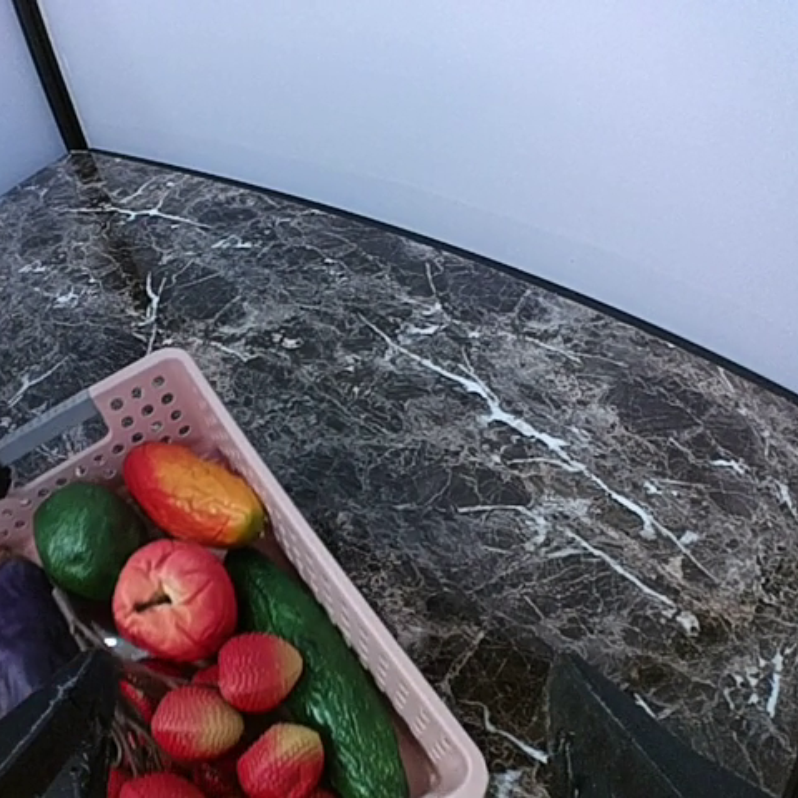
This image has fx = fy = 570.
Seen from the camera, is the motion left or right when the hand shifts sideways from where the cucumber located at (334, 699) is to where the fruit located at (190, 497) is?
[A] left
[B] right
=> A
If the fruit located at (190, 497) were nudged toward the picture's centre line, which way would it travel, left or right?
[A] left
[B] right
=> B
